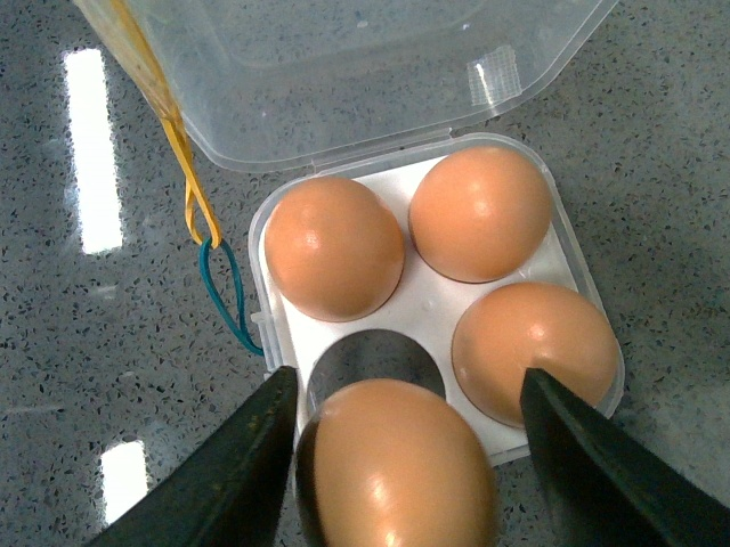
Operator: So how far away from us is point 130,100 in this picture?
[A] 19.4 cm
[B] 5.4 cm
[C] 10.2 cm
Robot: [A] 19.4 cm
Operator: So how far away from us is the box at pixel 428,305 in this picture?
[A] 71.7 cm
[B] 24.4 cm
[C] 41.8 cm
[D] 14.3 cm
Robot: [D] 14.3 cm
Operator: So how far away from us is the neighbour egg at pixel 535,352 in this picture?
[A] 5.5 cm
[B] 11.3 cm
Robot: [B] 11.3 cm
Operator: So how far away from us is point 367,440 in this picture?
[A] 3.7 cm
[B] 8.0 cm
Robot: [B] 8.0 cm
